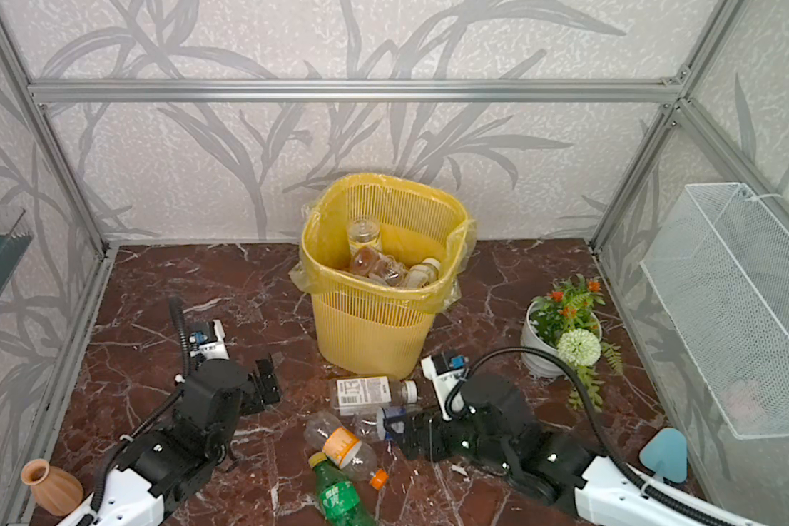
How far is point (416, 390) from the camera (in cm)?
94.6
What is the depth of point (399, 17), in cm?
88.5
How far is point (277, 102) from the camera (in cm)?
100.0
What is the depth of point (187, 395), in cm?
58.6
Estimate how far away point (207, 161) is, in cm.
109.9
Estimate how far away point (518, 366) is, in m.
1.021
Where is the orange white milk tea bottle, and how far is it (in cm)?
(421, 275), 92.9 cm
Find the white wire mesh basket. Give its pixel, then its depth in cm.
(765, 351), 78.9 cm
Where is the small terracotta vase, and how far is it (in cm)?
(50, 484), 76.8 cm
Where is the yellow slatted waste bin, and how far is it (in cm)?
(368, 325), 84.3 cm
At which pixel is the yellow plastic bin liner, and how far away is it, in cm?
(396, 235), 99.9 cm
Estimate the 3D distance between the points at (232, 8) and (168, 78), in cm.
18.0
